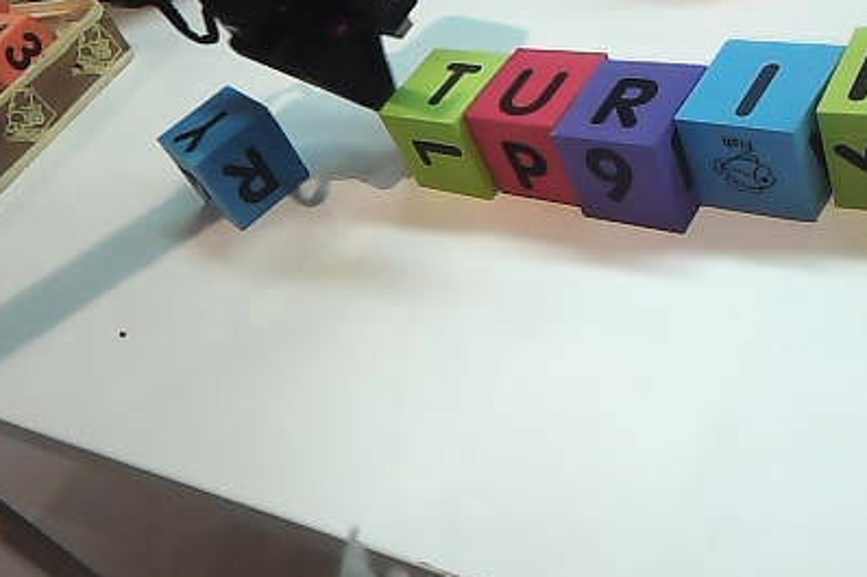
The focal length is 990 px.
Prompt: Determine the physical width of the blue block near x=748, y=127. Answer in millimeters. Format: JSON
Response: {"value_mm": 51}

